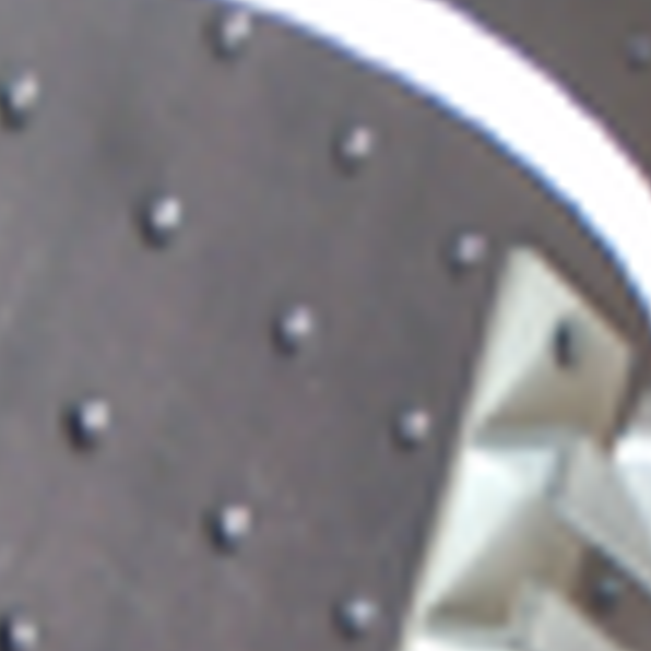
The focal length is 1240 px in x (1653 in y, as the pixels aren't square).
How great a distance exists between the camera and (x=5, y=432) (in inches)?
6.23

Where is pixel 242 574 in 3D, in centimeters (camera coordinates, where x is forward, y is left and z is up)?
(17.5, 1.2, -2.7)

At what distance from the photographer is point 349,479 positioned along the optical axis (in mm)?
186

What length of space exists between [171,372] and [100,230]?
0.059 ft

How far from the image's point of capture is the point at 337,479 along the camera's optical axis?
0.607 ft

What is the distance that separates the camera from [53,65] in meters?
0.165

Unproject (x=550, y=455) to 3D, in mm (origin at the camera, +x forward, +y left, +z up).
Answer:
(186, -34, -15)

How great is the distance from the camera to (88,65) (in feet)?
0.551

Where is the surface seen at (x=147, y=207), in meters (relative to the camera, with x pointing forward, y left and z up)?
(0.171, 0.025, 0.012)

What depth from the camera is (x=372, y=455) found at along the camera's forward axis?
18.9 cm

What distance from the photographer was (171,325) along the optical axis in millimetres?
172

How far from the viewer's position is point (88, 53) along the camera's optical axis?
0.168 metres

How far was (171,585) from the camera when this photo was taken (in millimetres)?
169

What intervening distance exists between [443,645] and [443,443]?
0.079ft

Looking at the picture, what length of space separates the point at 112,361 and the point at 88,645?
0.095 ft

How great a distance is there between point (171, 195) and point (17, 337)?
2.7 cm
